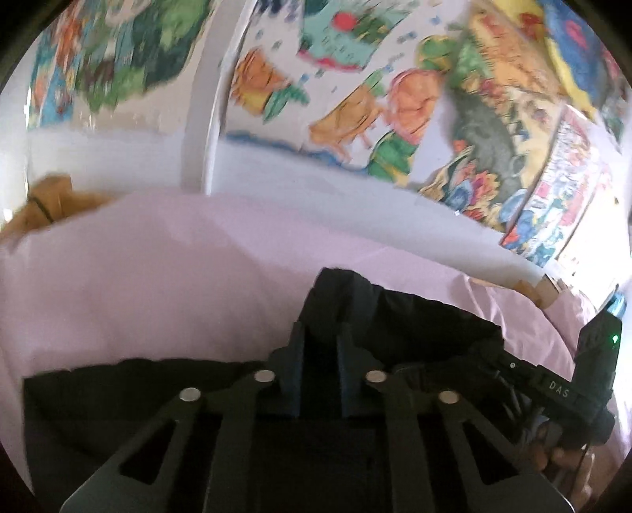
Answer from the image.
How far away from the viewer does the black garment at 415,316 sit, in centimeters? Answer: 20.2 cm
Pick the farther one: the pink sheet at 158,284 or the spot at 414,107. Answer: the spot at 414,107
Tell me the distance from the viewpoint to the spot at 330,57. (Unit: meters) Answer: 0.199 m
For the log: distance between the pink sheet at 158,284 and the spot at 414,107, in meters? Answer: 0.334 m
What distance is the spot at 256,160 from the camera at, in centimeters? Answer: 27.9 cm
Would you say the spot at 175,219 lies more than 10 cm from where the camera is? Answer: yes
